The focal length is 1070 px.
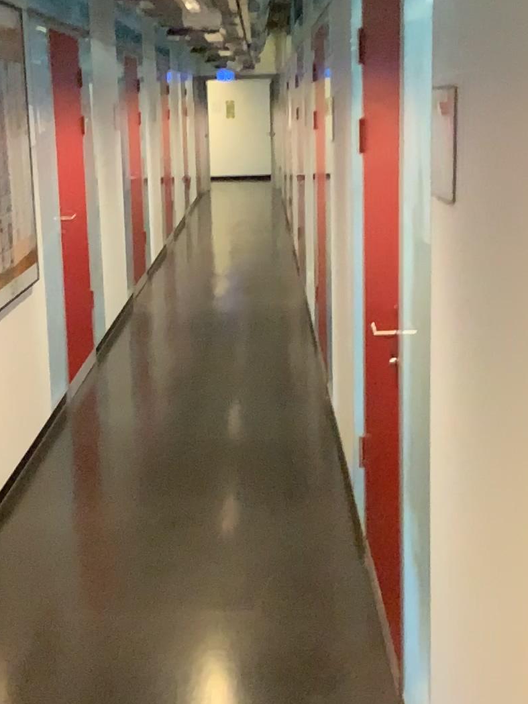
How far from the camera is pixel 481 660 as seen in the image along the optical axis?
1814 millimetres

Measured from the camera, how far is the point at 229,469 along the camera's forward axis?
491 centimetres

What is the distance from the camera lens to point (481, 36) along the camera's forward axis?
5.37 feet

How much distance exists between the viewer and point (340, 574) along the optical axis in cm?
388

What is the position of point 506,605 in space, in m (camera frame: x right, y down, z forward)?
(0.36, 0.38, 1.63)

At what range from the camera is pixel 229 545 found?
4.12 m

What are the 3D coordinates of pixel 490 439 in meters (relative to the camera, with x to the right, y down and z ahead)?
(0.36, 0.14, 1.70)

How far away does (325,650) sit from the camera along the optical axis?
11.0ft

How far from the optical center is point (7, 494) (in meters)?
4.64

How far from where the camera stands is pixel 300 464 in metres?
4.98

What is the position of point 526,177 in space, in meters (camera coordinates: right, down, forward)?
(0.35, -0.23, 1.40)

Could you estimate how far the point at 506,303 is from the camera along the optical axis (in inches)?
61.5
